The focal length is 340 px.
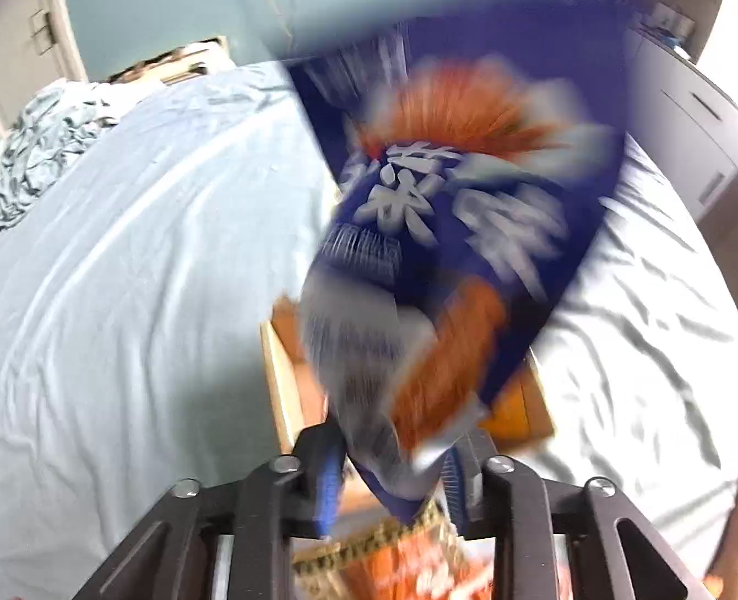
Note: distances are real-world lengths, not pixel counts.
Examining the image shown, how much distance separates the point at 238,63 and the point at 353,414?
64.16 inches

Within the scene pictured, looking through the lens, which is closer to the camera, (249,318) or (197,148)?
(249,318)

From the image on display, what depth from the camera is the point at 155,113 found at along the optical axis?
51.8 cm

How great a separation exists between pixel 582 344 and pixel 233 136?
54.7 cm

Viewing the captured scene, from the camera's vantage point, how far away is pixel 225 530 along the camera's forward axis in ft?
0.20

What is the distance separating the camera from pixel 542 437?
0.624ft

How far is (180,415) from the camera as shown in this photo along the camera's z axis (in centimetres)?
25.6

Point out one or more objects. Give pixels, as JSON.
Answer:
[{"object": "blue-and-white snack bag", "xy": [452, 243]}]

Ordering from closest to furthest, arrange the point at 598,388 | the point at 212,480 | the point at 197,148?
the point at 212,480 < the point at 598,388 < the point at 197,148

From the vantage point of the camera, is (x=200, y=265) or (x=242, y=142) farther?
(x=242, y=142)

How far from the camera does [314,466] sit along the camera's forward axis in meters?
0.08

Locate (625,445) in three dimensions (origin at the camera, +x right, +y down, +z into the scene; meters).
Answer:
(0.254, 0.145, 0.242)

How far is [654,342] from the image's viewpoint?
0.29m

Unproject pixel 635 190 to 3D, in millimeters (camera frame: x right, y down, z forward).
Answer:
(448, -192, 420)

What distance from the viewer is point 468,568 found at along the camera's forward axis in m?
0.20

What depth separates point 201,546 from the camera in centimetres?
5.4

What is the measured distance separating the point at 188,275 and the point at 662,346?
549mm

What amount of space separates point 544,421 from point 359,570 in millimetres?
172
